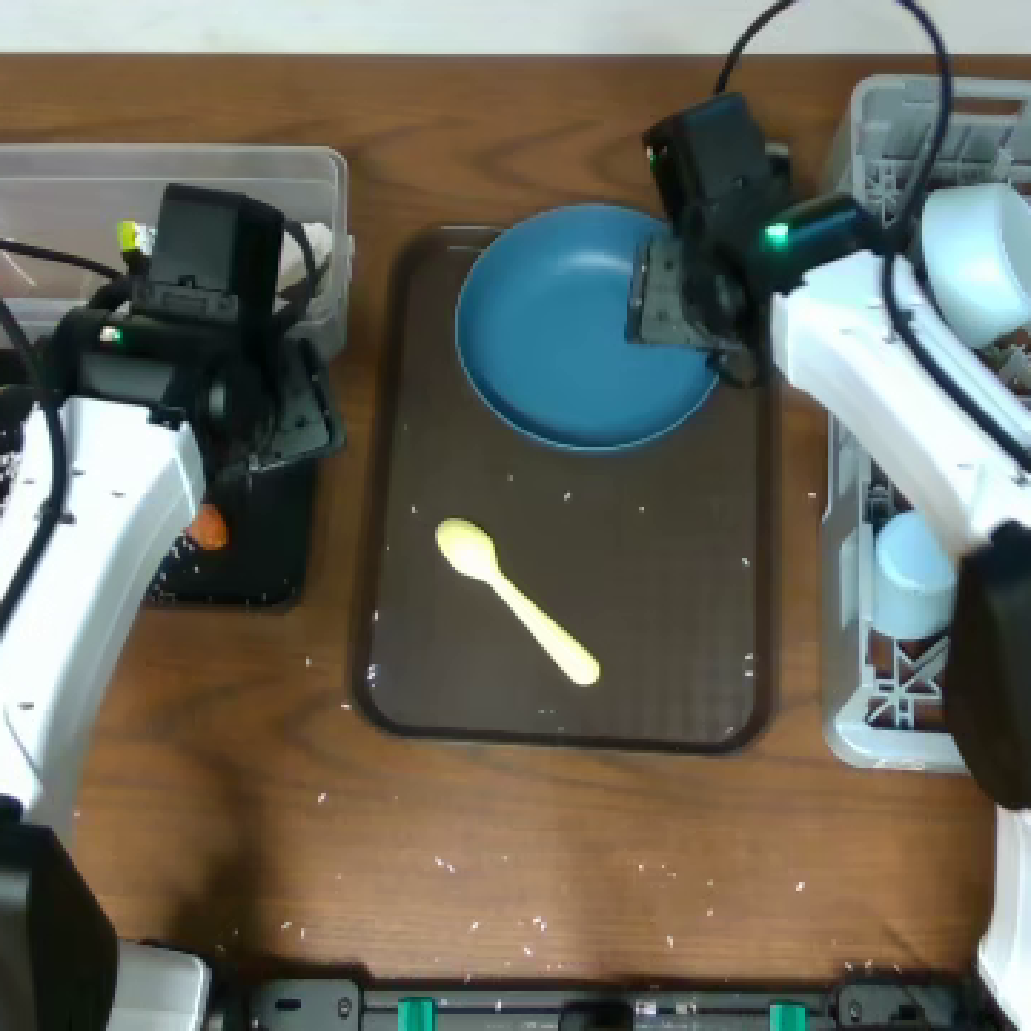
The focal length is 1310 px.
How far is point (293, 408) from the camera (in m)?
0.725
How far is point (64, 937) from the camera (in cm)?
43.7
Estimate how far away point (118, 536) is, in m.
0.493
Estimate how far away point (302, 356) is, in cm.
72.5
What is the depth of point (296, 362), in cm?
72.5
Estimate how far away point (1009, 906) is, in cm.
63.7
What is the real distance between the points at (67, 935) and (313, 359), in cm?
39.0
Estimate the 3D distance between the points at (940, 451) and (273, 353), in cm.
36.7
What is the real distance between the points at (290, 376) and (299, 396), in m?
0.012
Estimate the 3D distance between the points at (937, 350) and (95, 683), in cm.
37.2
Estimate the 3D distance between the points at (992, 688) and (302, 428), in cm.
39.0
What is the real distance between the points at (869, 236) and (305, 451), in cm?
31.8
